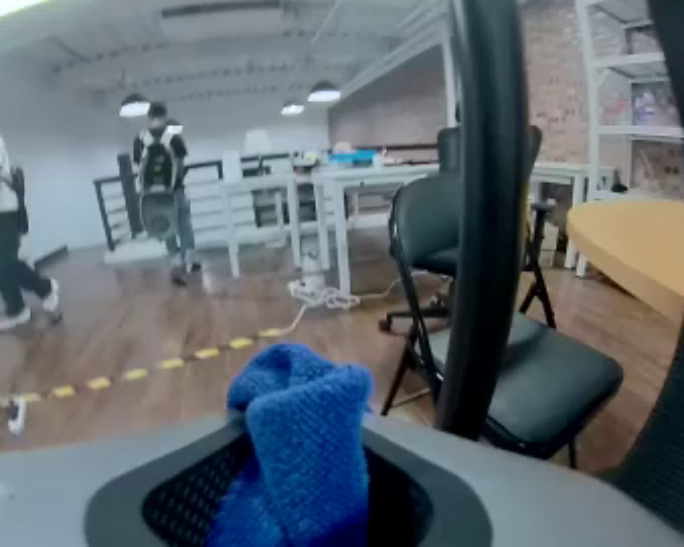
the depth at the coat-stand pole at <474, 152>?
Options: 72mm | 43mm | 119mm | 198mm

198mm

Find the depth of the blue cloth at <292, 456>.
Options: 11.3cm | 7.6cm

7.6cm

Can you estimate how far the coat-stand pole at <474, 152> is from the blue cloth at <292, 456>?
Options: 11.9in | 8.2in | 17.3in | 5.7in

8.2in

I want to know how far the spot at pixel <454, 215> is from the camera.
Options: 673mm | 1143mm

673mm

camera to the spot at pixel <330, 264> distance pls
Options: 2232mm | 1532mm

2232mm

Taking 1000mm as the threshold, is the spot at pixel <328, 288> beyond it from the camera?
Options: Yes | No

Yes

